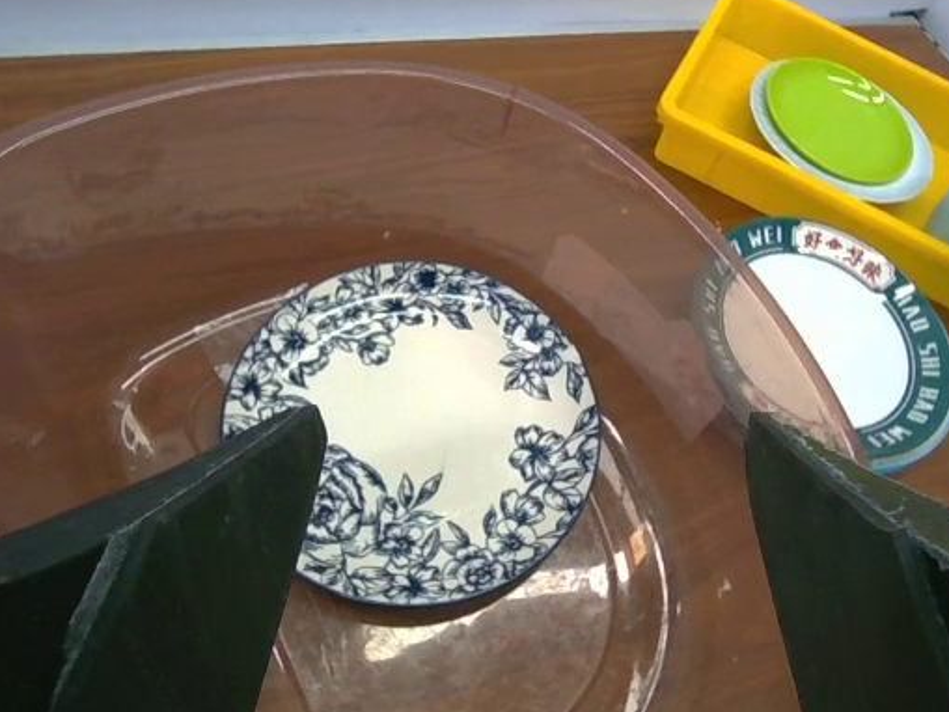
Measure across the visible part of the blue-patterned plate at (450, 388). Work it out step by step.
Actual size ≈ 21.2 cm
Edge pixels: (338, 276), (505, 584)
Size in pixels = √((505 - 338)² + (584 - 276)²) = 350 px
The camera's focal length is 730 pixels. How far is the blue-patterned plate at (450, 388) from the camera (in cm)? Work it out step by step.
Distance from the camera = focal length · actual size / size in pixels = 730 · 21.2 / 350 = 44.2 cm
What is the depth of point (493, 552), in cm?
40.0
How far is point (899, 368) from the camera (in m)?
0.533
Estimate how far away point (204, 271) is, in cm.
44.2
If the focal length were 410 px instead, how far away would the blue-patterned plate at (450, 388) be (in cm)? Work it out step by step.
Distance from the camera = focal length · actual size / size in pixels = 410 · 21.2 / 350 = 24.8 cm
